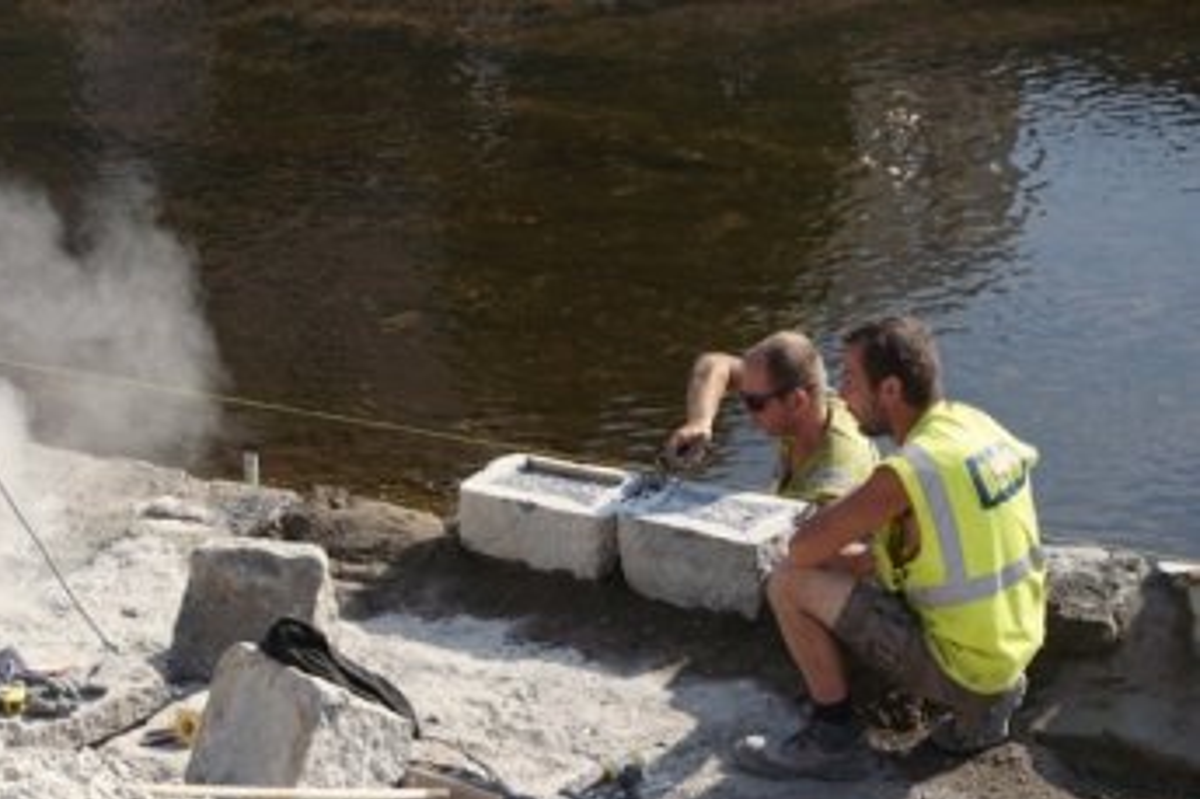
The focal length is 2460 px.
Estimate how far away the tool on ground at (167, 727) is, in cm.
722.3
